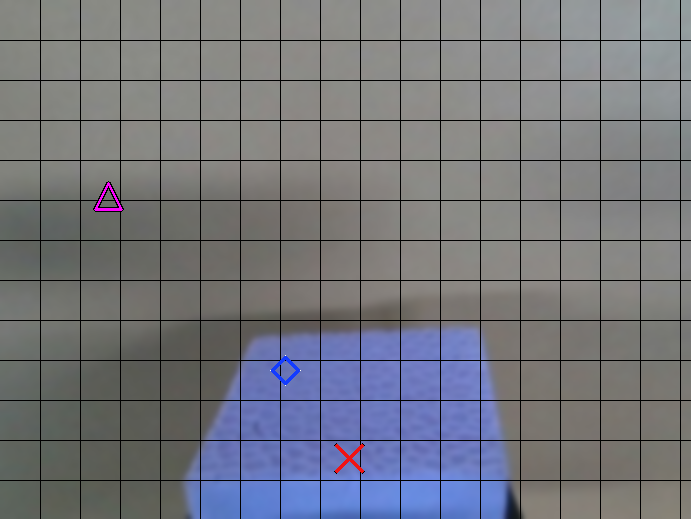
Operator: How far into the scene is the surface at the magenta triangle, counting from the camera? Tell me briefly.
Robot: I'd say 23.0 cm.
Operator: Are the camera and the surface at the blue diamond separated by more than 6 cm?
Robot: Yes
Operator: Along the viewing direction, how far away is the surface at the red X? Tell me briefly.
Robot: The depth is 12.2 cm.
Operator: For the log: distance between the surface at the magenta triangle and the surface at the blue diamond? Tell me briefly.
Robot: They're about 10.9 cm apart.
